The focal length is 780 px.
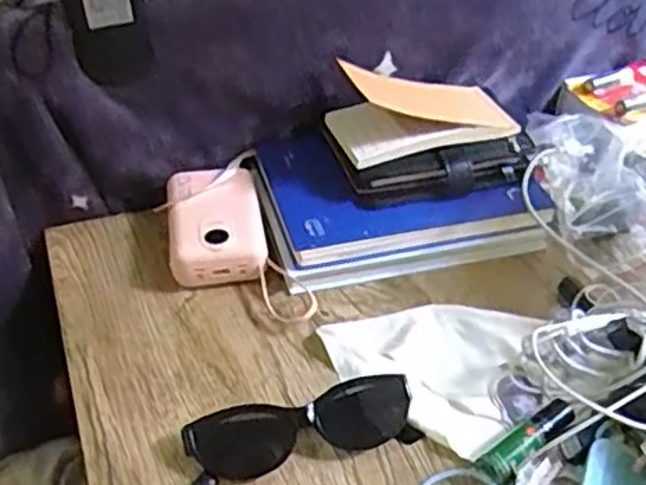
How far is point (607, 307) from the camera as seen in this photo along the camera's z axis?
498mm

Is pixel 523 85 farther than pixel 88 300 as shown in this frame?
Yes

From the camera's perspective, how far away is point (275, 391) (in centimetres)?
50.2

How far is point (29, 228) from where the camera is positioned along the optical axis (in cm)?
61.1

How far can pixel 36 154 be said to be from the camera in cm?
57.9

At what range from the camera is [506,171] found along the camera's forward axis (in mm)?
606

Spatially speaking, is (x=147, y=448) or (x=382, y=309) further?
(x=382, y=309)

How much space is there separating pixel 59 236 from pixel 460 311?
0.319m

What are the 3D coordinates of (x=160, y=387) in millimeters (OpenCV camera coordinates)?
(-105, 94, 503)

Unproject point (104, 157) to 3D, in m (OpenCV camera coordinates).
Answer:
(-0.165, -0.063, 0.603)

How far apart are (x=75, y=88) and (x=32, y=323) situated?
0.667 ft

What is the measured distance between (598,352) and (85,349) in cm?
34.5

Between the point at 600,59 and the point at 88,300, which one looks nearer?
the point at 88,300

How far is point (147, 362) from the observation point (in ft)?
1.716

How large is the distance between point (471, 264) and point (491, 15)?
8.39 inches

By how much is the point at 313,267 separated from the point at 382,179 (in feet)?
0.281

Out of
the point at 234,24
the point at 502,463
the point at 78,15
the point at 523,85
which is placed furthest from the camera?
the point at 523,85

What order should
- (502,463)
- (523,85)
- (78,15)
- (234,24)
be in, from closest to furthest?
(502,463), (78,15), (234,24), (523,85)

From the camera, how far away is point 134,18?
55.5cm

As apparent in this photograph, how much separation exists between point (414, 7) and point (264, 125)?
154 millimetres

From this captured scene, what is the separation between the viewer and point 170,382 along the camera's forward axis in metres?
0.505

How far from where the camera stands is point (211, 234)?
567 millimetres

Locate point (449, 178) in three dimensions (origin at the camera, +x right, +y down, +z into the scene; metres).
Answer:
(0.098, -0.049, 0.599)
